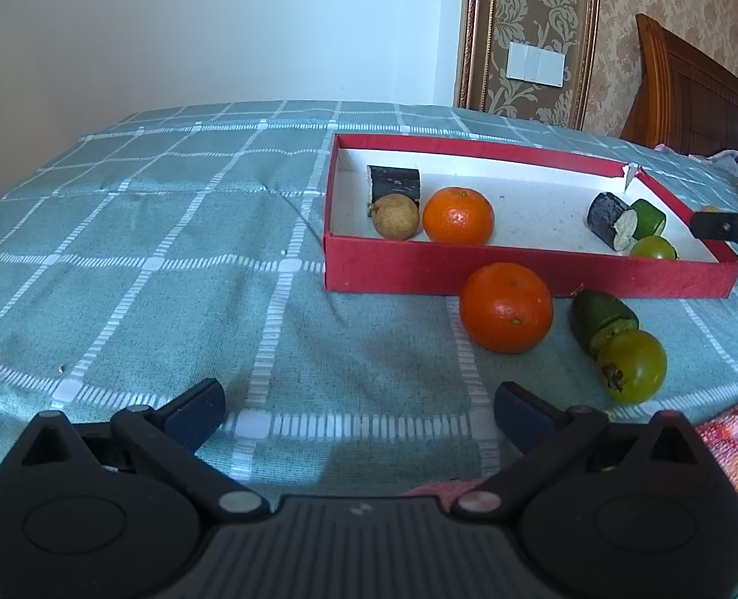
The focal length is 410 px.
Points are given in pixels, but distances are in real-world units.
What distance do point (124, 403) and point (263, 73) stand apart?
78.9 cm

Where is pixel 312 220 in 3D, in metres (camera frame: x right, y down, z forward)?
(-0.038, -0.053, 0.271)

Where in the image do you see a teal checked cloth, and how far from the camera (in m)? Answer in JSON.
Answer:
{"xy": [152, 267], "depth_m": 0.220}

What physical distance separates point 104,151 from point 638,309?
0.557 meters

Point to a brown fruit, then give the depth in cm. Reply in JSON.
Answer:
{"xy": [395, 217], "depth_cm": 23.7}

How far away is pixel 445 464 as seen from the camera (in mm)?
135

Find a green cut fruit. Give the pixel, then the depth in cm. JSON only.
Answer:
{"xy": [601, 317], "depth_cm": 17.0}

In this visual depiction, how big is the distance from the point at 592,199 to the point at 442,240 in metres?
0.214

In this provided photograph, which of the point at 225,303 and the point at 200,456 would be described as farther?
the point at 225,303

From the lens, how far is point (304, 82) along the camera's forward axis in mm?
769

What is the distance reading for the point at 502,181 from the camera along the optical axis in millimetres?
348

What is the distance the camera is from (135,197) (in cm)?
29.4

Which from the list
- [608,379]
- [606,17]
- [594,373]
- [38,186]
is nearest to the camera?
[608,379]

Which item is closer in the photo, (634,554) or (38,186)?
(634,554)

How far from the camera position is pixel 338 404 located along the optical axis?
0.155 metres

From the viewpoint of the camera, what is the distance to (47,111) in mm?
607

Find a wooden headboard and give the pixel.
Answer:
[701,98]

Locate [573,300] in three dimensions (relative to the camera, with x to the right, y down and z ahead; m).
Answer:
(0.108, 0.001, 0.196)

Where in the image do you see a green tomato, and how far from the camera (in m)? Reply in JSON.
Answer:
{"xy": [634, 367], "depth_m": 0.144}

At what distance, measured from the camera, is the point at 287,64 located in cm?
73.5

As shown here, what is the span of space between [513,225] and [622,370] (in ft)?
0.524

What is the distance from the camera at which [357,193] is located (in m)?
0.306
